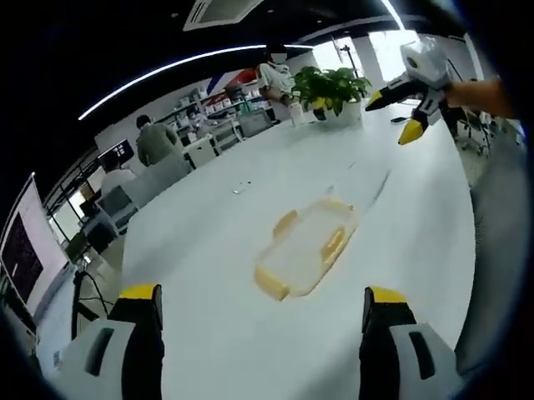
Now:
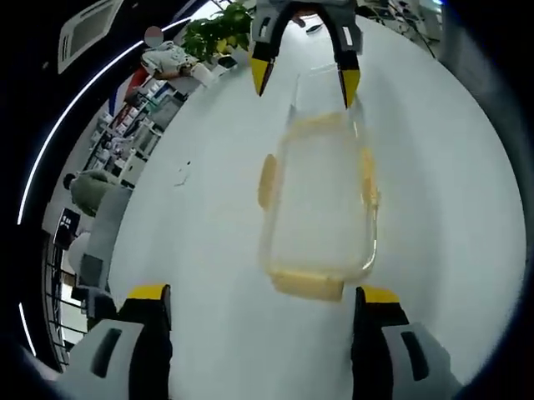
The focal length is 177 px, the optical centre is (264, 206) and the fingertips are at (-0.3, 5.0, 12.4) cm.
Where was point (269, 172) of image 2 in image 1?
[286, 221]
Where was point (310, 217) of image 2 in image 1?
[293, 255]
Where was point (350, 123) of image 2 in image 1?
[355, 217]
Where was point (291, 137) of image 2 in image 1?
[316, 206]
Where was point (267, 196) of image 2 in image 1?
[277, 234]
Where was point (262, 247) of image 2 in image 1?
[258, 258]
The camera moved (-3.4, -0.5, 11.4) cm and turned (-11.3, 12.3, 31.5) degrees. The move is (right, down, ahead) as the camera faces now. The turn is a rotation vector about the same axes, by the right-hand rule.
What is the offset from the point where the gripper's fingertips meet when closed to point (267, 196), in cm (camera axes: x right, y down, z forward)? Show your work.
Same point in image 1: (277, 234)
Lens distortion: small
With the camera's turn undone = (277, 234) rotated by (11.3, -12.3, -31.5) degrees = (244, 200)
Parallax in x = 244 - 267 = -23 px
Pixels from centre = 244 - 264 = -20 px
Depth = (focal length * move right - pixels from centre * move ahead) / parallax = (177 * (-3.4) - (-20) * 11.4) / (-23) = (-601.8 - (-228)) / (-23) = -373.8 / (-23) = 16.3 cm
Right of the camera = (x - centre x) * depth / focal length = (267 - 264) * 16.3 / 177 = 0.3 cm
Down from the camera = (y - centre y) * depth / focal length = (196 - 206) * 16.3 / 177 = -0.9 cm
From the fingertips = (right, down, depth) - fingertips = (0.3, -0.9, 16.3) - (-0.3, 5.0, 12.4) = (0.6, -5.9, 3.9) cm
If I closed now, would that point be between the fingertips? no
